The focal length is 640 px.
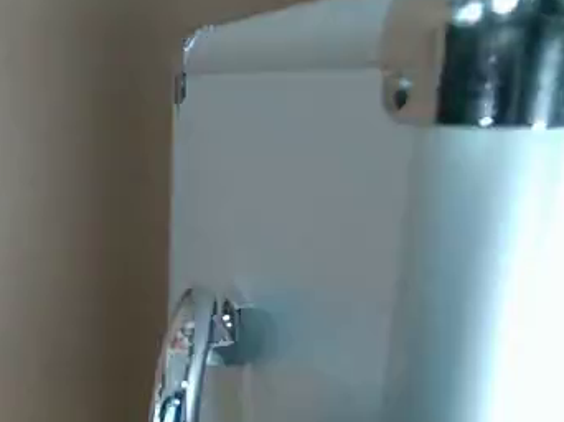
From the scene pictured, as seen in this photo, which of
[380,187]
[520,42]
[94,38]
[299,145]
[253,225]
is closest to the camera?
[520,42]

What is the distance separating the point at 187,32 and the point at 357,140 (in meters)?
0.228

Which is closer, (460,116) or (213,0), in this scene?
(460,116)

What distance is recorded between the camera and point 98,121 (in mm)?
351

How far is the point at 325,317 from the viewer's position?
0.513 feet

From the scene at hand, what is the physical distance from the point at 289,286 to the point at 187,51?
0.115m

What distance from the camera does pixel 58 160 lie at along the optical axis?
1.156 feet

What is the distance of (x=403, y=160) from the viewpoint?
0.442ft

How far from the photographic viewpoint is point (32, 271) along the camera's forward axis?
14.24 inches

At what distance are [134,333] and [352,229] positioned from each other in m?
0.261

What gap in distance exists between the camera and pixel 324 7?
171mm

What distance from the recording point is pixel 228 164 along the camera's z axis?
0.656ft

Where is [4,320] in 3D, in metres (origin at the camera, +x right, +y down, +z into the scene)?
(-0.167, 0.065, 0.365)

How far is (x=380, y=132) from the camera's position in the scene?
0.140m

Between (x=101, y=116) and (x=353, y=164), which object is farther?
(x=101, y=116)

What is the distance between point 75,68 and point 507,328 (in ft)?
0.935

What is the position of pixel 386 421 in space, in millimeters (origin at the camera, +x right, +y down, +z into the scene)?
(23, 46, 140)

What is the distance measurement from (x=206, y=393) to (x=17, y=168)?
0.701 feet

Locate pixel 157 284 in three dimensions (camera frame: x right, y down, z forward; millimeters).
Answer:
(-74, 44, 373)

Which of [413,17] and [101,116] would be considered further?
[101,116]

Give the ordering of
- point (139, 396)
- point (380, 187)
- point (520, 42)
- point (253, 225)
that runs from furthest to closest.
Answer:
point (139, 396), point (253, 225), point (380, 187), point (520, 42)

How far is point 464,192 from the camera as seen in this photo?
4.94 inches

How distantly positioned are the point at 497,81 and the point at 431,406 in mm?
64
